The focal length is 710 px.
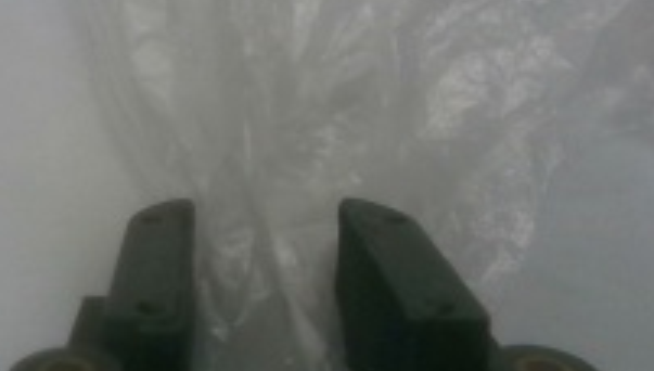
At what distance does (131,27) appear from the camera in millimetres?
109

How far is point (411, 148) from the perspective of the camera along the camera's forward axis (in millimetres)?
107

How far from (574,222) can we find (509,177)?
0.087 feet

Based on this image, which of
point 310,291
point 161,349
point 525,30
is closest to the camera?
point 161,349

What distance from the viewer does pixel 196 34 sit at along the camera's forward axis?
0.11 meters

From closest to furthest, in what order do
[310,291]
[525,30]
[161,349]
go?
[161,349] < [310,291] < [525,30]

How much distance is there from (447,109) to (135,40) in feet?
0.16

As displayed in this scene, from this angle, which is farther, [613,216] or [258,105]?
[613,216]

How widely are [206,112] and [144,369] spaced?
0.158 feet

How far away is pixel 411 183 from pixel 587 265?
0.138ft

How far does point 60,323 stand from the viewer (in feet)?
0.36

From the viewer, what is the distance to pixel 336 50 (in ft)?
0.37

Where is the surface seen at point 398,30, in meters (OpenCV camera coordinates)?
(0.011, -0.024, 0.115)

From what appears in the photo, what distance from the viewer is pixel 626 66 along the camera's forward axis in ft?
0.40

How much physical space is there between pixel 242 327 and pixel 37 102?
0.06m

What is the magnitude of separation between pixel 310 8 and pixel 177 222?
1.78 inches

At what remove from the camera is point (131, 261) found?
78 mm

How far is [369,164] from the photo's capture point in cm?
10.5

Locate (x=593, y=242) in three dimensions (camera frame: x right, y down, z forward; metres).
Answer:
(0.045, 0.010, 0.131)

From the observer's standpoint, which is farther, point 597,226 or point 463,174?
point 597,226

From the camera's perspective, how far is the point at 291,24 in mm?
113

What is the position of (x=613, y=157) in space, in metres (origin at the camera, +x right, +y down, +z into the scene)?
(0.047, -0.004, 0.128)

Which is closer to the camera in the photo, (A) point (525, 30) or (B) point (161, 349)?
(B) point (161, 349)
